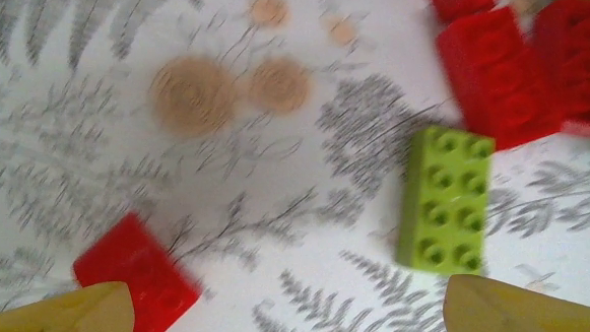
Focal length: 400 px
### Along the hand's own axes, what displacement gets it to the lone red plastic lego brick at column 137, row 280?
It's 58 millimetres left, 41 millimetres down and 48 millimetres forward.

